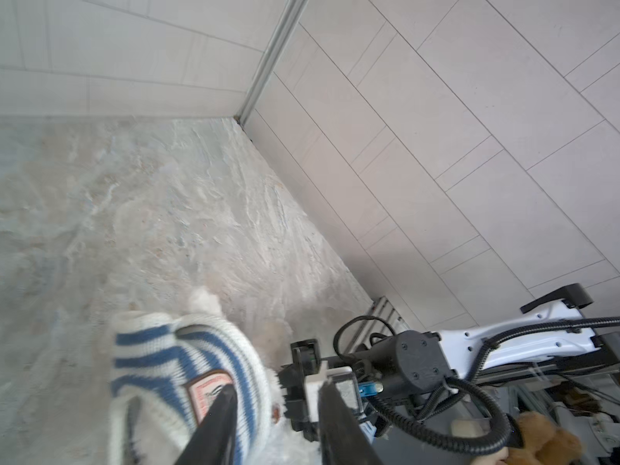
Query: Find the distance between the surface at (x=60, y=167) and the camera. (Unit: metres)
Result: Roughly 0.417 metres
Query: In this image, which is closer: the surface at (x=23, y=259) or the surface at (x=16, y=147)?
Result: The surface at (x=23, y=259)
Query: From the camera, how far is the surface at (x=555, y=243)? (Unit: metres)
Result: Roughly 0.623 metres
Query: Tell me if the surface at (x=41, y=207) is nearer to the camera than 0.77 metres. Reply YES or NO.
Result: YES
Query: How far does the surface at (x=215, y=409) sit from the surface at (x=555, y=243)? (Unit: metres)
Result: Roughly 0.771 metres
